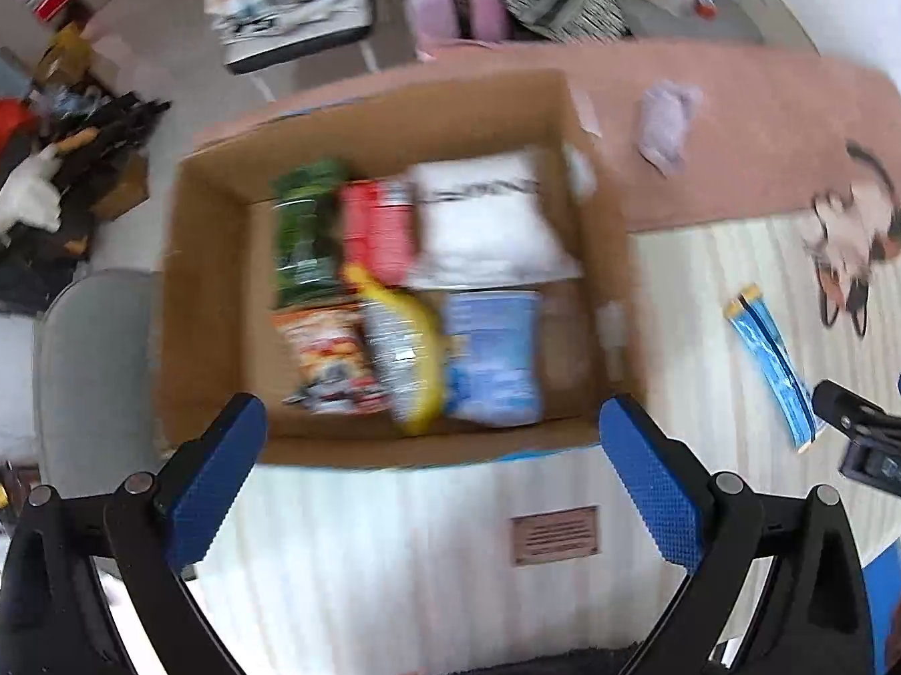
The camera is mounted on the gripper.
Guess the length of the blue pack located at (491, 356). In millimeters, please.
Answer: Tip to tip, the blue pack located at (491, 356) measures about 95 millimetres.
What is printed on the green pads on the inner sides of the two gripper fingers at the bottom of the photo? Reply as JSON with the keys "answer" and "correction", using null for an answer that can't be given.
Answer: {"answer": null, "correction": "The pads on the gripper fingers are blue, not green, and no printing can be made out on them."}
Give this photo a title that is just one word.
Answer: Packing
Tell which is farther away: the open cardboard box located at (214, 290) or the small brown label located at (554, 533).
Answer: Depth comparison of the open cardboard box located at (214, 290) and the small brown label located at (554, 533): the farther is the open cardboard box.
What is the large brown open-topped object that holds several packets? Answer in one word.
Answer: Box
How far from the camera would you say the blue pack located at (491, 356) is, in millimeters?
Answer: Seen from the camera, the blue pack located at (491, 356) lies at a depth of 271 millimetres.
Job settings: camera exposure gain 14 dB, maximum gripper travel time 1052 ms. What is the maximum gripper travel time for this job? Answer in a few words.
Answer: 1052 ms
